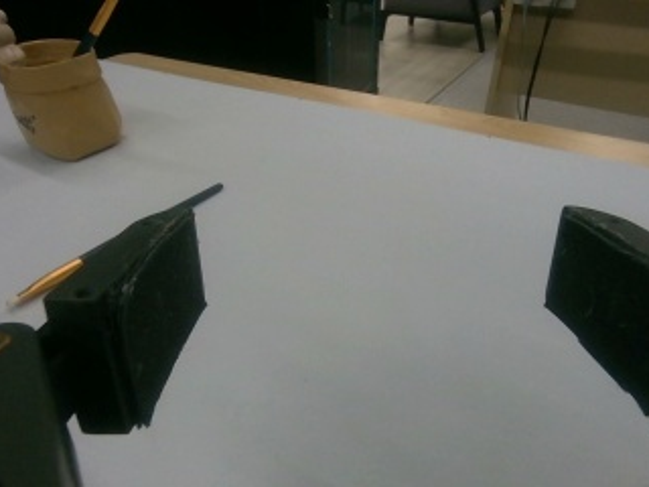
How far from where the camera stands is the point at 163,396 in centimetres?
19.5

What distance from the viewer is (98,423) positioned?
0.244 ft

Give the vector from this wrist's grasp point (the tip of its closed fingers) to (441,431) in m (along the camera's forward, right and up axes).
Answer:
(0.064, 0.033, -0.069)

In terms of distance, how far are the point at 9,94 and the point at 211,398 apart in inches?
12.08

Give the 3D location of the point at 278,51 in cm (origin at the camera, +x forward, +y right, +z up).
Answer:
(148.8, -15.2, 64.5)

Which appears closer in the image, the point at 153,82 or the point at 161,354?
the point at 161,354

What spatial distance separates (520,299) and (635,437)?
0.264 feet

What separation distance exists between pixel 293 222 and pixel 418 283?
9.6 cm

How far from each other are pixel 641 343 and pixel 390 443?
0.402 feet

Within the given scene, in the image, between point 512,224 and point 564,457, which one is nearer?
point 564,457

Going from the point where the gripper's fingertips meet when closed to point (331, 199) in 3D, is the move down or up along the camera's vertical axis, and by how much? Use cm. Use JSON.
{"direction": "up", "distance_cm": 3.7}

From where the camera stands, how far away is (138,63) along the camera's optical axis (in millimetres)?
659

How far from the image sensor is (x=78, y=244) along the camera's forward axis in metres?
0.285

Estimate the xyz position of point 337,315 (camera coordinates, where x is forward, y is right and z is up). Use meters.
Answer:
(0.229, 0.007, -0.037)

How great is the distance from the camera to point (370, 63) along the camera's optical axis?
6.731 ft

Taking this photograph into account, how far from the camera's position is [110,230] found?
0.969 ft

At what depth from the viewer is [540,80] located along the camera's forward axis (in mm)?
1396

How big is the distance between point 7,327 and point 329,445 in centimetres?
13.5

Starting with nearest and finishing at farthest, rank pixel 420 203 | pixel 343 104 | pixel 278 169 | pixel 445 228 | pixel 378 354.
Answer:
pixel 378 354
pixel 445 228
pixel 420 203
pixel 278 169
pixel 343 104

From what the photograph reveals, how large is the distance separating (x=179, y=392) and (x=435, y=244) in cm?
16.5

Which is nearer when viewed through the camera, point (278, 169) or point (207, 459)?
point (207, 459)

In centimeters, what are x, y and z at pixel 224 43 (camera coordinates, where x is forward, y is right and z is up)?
(134.9, -30.3, 60.8)

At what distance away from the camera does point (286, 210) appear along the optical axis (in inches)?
12.10

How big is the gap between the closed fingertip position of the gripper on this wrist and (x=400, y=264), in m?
0.148

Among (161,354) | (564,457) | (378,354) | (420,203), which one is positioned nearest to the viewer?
(161,354)

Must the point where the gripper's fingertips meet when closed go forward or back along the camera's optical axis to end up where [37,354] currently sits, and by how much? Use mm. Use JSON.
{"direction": "back", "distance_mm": 49}

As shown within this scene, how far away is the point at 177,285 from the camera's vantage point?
0.090 meters
